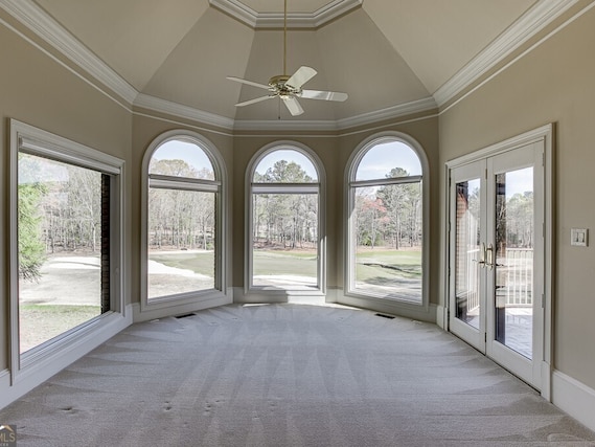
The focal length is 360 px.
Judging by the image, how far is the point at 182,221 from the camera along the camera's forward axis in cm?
533

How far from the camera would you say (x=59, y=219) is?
3.47m

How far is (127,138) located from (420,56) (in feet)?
12.3

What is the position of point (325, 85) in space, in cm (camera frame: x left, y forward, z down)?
(-42, 542, -206)

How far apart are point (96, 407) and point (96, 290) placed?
1887 millimetres

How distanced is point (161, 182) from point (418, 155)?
363 cm

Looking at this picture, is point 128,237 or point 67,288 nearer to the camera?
point 67,288

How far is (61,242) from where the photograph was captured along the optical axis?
138 inches

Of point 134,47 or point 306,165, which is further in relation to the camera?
point 306,165

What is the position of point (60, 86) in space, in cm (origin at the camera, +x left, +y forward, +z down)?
(217, 323, -125)

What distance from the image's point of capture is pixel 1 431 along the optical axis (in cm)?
230

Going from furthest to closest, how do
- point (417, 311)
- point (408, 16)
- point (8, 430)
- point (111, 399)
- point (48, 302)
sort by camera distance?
1. point (417, 311)
2. point (408, 16)
3. point (48, 302)
4. point (111, 399)
5. point (8, 430)

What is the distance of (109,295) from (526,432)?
4.35 m

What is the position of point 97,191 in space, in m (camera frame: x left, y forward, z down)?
(2.34, 4.15, -0.38)

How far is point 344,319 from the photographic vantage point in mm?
5008

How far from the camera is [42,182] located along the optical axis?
321 cm

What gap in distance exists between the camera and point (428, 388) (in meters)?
3.02

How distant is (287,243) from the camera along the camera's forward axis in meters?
6.04

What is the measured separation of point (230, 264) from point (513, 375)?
4.02 meters

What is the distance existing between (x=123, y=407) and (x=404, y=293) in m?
3.98

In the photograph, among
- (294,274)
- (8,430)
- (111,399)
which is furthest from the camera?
(294,274)

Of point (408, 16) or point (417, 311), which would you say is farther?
point (417, 311)

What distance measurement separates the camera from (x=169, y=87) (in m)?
4.80
